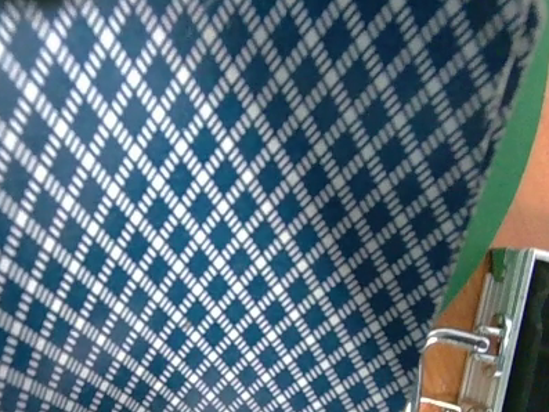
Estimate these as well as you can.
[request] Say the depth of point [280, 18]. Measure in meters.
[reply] Maybe 0.043 m.
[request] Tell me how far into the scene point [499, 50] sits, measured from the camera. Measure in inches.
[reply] Its depth is about 1.7 in.
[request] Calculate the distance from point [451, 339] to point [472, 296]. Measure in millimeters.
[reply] It comes to 38 mm.
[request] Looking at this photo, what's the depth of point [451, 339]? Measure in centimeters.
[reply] That's 30.1 cm.
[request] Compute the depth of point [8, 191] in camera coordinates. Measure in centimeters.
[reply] About 4.4 cm.
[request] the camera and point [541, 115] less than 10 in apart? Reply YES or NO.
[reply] NO
